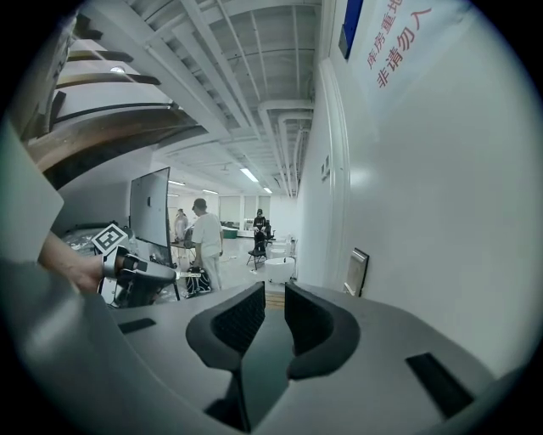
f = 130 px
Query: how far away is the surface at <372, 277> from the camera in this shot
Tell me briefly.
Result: 21.6 centimetres.
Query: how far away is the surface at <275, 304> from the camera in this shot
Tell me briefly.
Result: 172.8 centimetres.
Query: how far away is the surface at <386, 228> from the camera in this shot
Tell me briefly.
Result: 19.2 centimetres.
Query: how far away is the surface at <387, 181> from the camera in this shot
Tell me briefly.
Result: 18.8 centimetres.
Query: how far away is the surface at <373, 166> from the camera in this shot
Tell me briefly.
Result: 22.9 centimetres.
